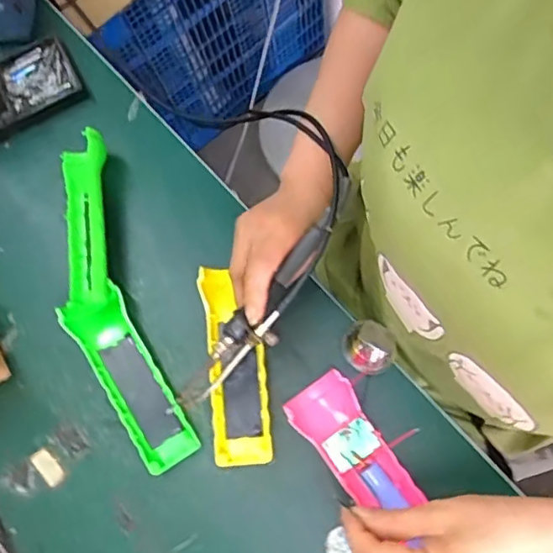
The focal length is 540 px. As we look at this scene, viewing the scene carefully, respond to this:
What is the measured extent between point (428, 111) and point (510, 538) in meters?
0.23

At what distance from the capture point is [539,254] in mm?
245

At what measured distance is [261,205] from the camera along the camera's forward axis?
429 mm

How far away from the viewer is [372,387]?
1.365 ft

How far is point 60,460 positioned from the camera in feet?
1.44

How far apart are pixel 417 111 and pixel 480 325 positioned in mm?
114

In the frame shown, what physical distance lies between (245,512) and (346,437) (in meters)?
0.10

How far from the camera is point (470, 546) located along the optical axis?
0.977ft

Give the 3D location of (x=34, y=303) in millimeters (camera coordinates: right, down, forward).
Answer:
(-213, 24, 480)

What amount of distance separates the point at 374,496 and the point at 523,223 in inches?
9.20

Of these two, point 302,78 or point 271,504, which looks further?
point 302,78

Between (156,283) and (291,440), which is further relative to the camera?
(156,283)

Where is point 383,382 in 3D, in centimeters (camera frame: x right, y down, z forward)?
(8.3, 8.2, 42.1)

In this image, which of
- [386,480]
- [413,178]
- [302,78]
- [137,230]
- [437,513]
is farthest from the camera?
[302,78]

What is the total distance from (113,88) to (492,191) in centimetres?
39.9

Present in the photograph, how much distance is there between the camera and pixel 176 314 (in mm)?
462

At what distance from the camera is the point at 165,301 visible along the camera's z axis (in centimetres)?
46.6

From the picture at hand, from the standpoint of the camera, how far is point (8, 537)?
1.384 ft

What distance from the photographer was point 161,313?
1.512 feet

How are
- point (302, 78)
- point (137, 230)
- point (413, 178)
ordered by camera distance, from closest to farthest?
point (413, 178), point (137, 230), point (302, 78)

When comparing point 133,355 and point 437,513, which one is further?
point 133,355

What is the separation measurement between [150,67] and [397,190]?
33.69 inches

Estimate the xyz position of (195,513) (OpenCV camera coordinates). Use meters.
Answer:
(-0.062, 0.182, 0.418)
